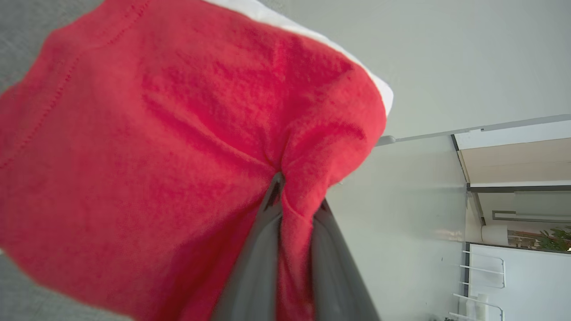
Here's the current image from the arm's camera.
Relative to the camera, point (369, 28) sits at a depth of fifty-four centimetres.
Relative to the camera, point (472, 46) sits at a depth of forty-eight centimetres.
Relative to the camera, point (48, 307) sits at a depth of eleven centimetres.
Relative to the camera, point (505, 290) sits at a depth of two hundred forty-two centimetres.
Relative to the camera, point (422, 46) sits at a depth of fifty-three centimetres.
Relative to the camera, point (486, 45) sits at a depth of forty-seven centimetres.
